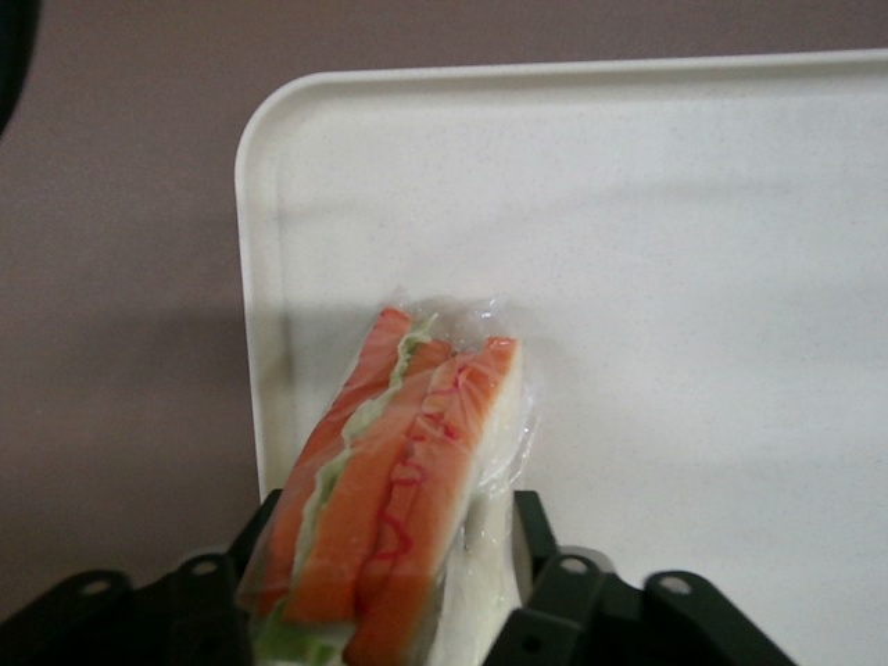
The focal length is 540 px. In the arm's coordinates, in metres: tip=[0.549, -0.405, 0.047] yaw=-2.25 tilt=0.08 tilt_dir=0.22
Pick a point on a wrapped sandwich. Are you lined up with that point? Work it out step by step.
Wrapped sandwich: at (404, 487)
Going straight down, the gripper lands at: (407, 512)
Error right in the picture: about 0.004 m
Error up in the picture: about 0.024 m
Picture right, in the arm's axes = (cos(yaw), sin(yaw)) = (cos(-2.25), sin(-2.25)) = (-0.628, -0.778)
Picture up, in the arm's axes = (-sin(yaw), cos(yaw)) = (0.778, -0.628)
Move = error right * picture right + error up * picture up = 0.004 * (-0.628, -0.778) + 0.024 * (0.778, -0.628) = (0.016, -0.018) m
New position = tip + move = (0.549, -0.405) + (0.016, -0.018) = (0.565, -0.423) m
Distance to move = sqrt(0.016^2 + (-0.018)^2) = 0.024 m
Lined up (within 0.02 m)? 0.024 >= 0.02, so no
